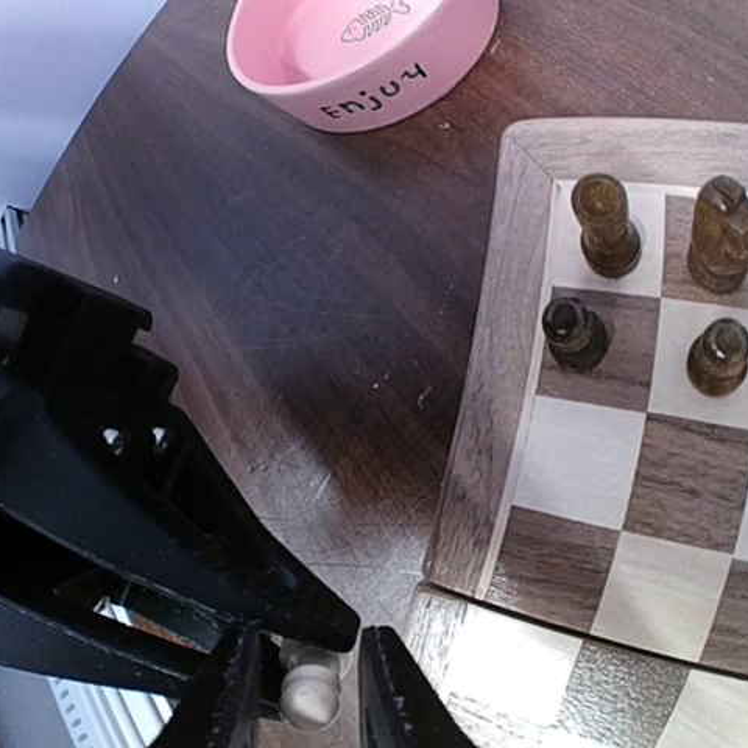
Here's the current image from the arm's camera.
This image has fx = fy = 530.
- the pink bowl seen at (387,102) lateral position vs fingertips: Right by 1.2 in.
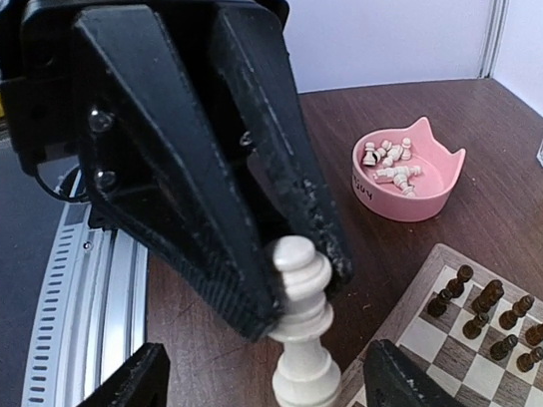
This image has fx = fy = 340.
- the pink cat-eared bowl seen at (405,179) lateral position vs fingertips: Right by 6.4 in.
